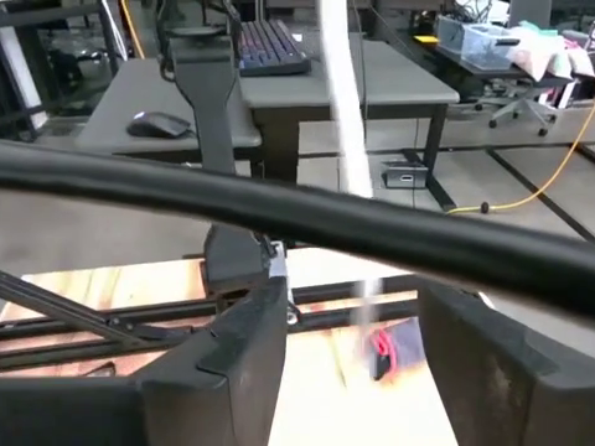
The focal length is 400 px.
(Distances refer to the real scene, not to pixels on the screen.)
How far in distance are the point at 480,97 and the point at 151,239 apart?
3.010 m

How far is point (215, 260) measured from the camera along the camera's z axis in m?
0.496

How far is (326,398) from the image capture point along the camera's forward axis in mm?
508

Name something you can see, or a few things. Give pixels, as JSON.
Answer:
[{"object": "white cord", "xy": [345, 112]}]

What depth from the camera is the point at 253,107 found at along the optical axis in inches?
30.67

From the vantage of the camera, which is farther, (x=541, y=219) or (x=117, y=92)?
(x=541, y=219)

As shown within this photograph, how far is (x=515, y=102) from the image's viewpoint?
3.221m

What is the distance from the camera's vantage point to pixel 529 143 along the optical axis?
3.016m

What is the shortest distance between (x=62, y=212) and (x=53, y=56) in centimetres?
150.4

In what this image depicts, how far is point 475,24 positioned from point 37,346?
2.185 m

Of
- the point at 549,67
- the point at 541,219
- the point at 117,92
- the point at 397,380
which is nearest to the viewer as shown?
the point at 397,380

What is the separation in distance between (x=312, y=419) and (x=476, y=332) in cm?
46.9

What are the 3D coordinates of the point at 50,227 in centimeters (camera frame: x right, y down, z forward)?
(-120.9, 2.1, 201.1)

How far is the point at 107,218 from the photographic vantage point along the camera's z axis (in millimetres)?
2076

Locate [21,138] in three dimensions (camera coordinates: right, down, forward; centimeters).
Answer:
(-179.0, -55.3, 267.3)

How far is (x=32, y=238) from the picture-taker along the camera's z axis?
6.357 ft

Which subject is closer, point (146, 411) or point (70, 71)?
point (146, 411)

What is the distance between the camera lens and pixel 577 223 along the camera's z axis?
2.160 meters
